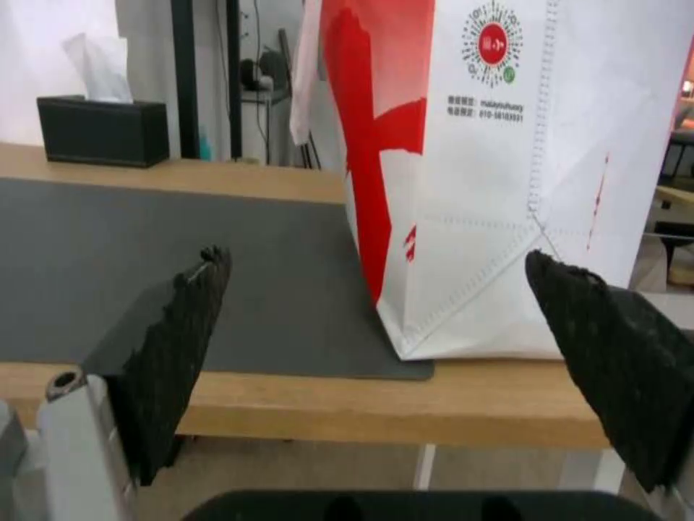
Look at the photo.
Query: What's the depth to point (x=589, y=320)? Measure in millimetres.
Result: 98
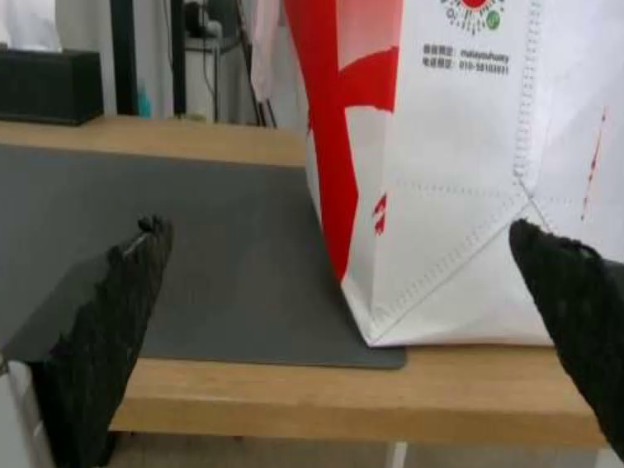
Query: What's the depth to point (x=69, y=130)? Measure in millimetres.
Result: 721
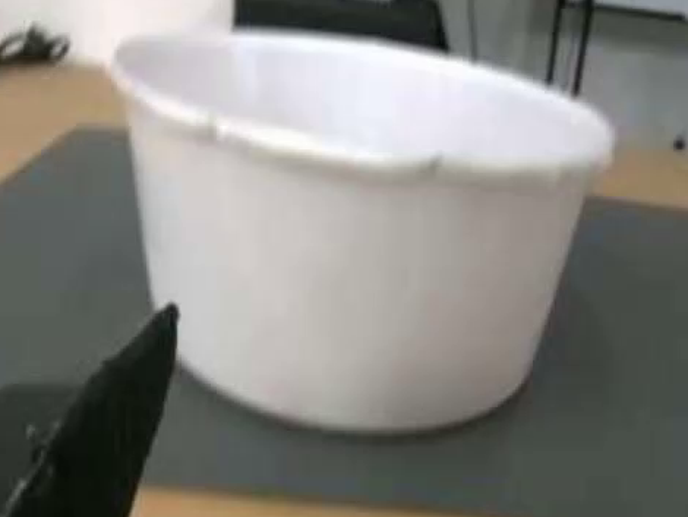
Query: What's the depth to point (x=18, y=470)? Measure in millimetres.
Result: 87
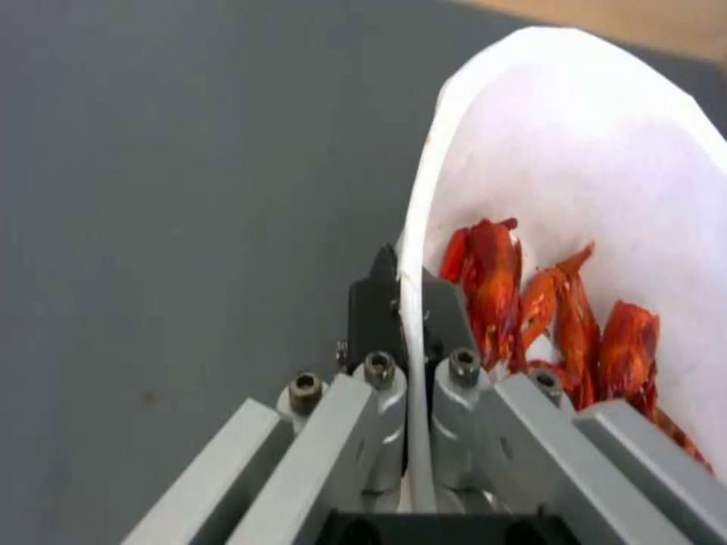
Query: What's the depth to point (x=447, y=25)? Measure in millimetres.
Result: 374
